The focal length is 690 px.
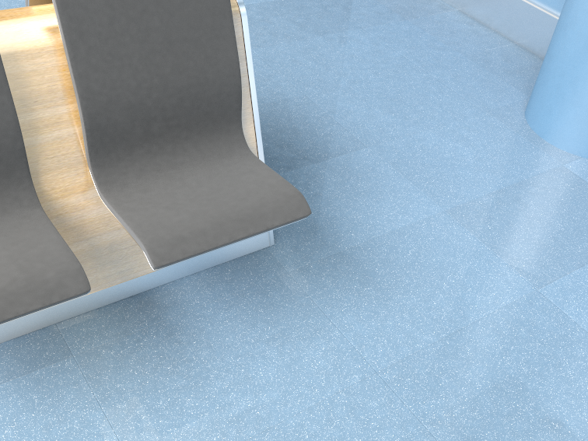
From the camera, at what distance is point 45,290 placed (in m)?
1.64

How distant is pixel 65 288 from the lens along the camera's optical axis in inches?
65.4

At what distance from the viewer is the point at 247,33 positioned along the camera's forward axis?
2.17m

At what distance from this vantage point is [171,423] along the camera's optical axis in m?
1.85

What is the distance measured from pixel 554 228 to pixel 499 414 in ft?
3.26

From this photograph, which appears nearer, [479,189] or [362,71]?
[479,189]

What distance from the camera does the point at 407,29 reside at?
401 centimetres

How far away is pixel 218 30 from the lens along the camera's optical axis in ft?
6.69

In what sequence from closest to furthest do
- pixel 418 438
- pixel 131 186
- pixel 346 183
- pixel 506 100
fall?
pixel 418 438, pixel 131 186, pixel 346 183, pixel 506 100

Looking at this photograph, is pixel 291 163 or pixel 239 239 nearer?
pixel 239 239

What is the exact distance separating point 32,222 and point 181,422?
26.0 inches

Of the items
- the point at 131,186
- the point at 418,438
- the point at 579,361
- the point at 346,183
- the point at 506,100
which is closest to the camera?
the point at 418,438

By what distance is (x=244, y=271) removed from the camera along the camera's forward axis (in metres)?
2.33

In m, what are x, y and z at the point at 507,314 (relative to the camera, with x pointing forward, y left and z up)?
(2.29, -0.72, -0.32)

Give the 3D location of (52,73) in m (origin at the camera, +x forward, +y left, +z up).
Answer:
(1.89, 0.64, 0.39)

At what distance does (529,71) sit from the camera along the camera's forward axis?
12.3 feet

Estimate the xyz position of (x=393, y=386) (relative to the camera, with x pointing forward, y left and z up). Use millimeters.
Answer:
(2014, -296, -493)

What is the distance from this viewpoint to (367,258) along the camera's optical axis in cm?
244

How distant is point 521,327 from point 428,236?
19.8 inches

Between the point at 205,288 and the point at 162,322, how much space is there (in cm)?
19

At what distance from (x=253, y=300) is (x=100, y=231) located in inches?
20.5

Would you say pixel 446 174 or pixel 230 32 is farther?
pixel 446 174

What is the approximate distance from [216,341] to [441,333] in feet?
2.36
